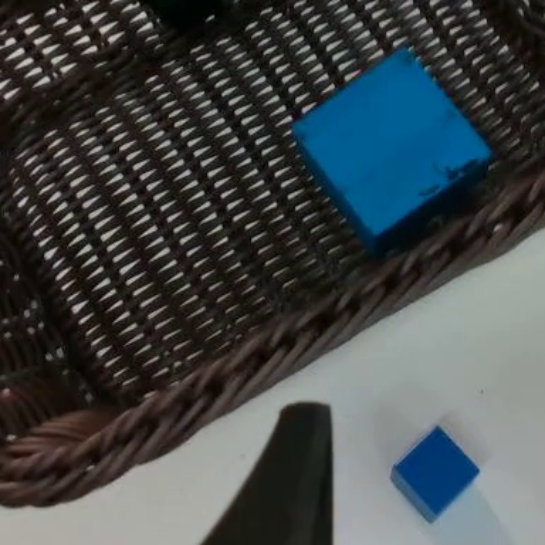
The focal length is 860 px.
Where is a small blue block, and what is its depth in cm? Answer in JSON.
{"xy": [436, 470], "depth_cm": 39.3}
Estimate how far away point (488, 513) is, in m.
0.412
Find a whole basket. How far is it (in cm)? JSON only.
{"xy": [111, 250], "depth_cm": 45.4}
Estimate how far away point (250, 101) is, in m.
0.490
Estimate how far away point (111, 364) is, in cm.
43.1
